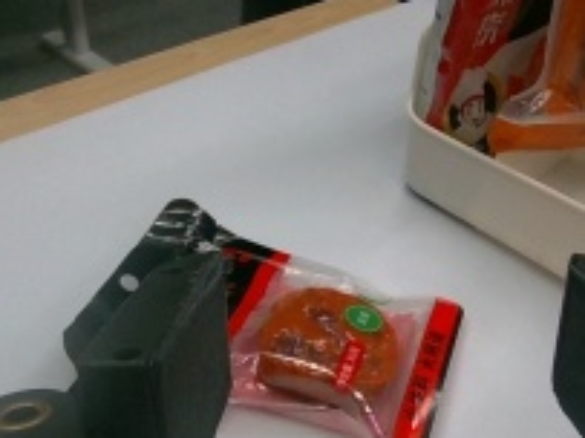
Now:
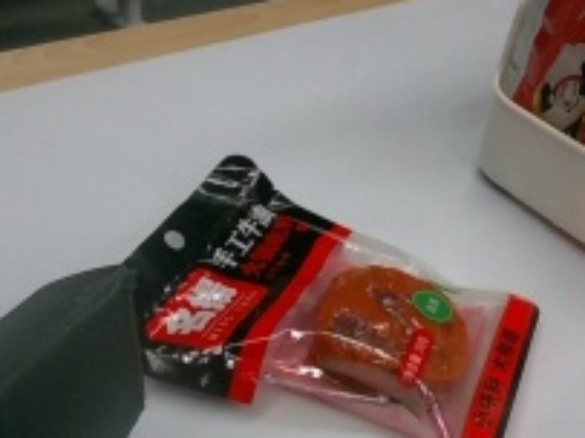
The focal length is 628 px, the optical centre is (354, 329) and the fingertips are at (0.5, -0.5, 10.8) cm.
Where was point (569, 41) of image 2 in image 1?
[467, 66]
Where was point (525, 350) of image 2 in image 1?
[451, 348]
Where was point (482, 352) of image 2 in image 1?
[412, 354]
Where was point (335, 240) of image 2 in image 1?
[275, 267]
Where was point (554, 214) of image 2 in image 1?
[476, 220]
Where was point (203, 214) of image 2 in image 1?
[153, 256]
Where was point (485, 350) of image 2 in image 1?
[414, 352]
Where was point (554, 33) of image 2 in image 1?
[452, 60]
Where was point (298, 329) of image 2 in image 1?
[244, 353]
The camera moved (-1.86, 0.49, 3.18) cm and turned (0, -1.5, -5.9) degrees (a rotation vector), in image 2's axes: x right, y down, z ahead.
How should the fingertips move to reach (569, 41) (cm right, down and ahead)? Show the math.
Match in image 1: (467, 66)
Lens distortion: small
With the camera's turn undone = (467, 66) rotated by (0, 1.5, 5.9) degrees = (511, 78)
Shift in x = 511 - 569 = -58 px
Pixels from centre = 511 - 354 = 157 px
Depth = (focal length * move right - pixels from centre * move ahead) / shift = (628 * (-1.86) - 157 * 3.18) / (-58) = (-1168.08 - 499.26) / (-58) = -1667.34 / (-58) = 28.7 cm
Right of the camera = (x - centre x) * depth / focal length = (569 - 354) * 28.7 / 628 = 9.8 cm
Down from the camera = (y - centre y) * depth / focal length = (41 - 329) * 28.7 / 628 = -13.2 cm
From the fingertips = (right, down, depth) - fingertips = (9.8, -13.2, 28.7) - (0.5, -0.5, 10.8) = (9.3, -12.7, 17.9) cm
Between the fingers? no
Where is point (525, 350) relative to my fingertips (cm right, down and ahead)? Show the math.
Match in image 1: (451, 348)
Lens distortion: small
With the camera's turn undone = (451, 348) rotated by (0, 1.5, 5.9) degrees = (465, 359)
Shift in x = 465 - 525 = -60 px
Pixels from centre = 465 - 354 = 111 px
Depth = (focal length * move right - pixels from centre * move ahead) / shift = (628 * (-1.86) - 111 * 3.18) / (-60) = (-1168.08 - 352.98) / (-60) = -1521.06 / (-60) = 25.4 cm
Right of the camera = (x - centre x) * depth / focal length = (525 - 354) * 25.4 / 628 = 6.9 cm
Down from the camera = (y - centre y) * depth / focal length = (350 - 329) * 25.4 / 628 = 0.8 cm
From the fingertips = (right, down, depth) - fingertips = (6.9, 0.8, 25.4) - (0.5, -0.5, 10.8) = (6.4, 1.3, 14.6) cm
Between the fingers? no
